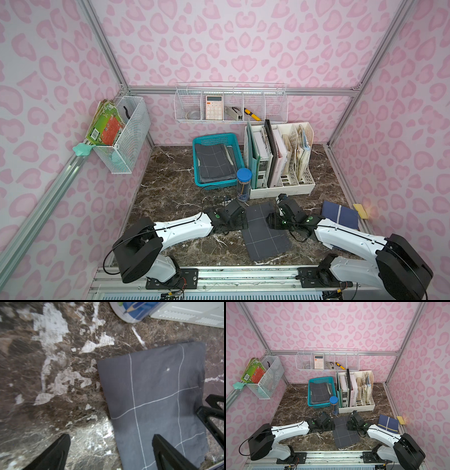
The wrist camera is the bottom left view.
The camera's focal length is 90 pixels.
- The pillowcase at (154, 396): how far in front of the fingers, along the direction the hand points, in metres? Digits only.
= 0.056
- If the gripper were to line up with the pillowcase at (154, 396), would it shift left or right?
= right
